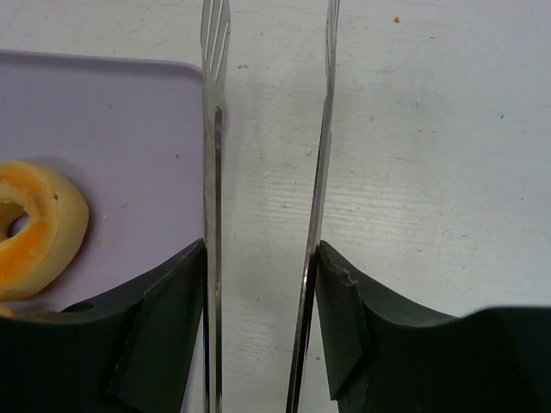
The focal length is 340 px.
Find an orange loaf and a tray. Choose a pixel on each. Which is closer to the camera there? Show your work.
Orange loaf: at (37, 254), depth ≈ 19.2 cm
Tray: at (114, 122), depth ≈ 23.5 cm
Depths: 19.2 < 23.5
Answer: orange loaf
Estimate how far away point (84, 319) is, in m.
0.064
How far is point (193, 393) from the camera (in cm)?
21.5
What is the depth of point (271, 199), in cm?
22.3
